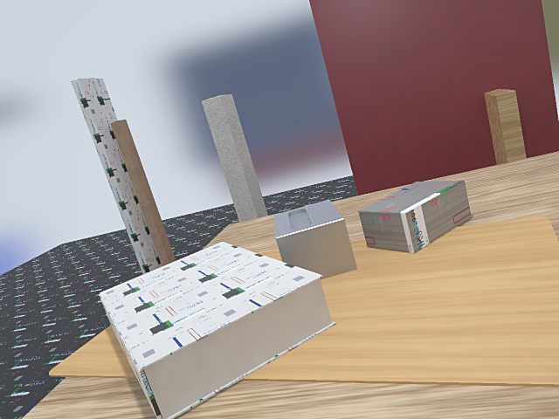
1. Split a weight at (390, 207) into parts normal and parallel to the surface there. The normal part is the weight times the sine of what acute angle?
~89°
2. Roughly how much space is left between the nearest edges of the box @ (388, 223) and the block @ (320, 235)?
~0.019 m
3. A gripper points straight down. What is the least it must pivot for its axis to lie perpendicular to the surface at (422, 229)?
~90°
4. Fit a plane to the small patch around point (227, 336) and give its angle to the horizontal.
~90°
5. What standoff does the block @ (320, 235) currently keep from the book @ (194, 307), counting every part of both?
~0.014 m
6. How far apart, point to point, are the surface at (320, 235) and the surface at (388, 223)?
~0.063 m
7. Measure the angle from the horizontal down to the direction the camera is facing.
~12°
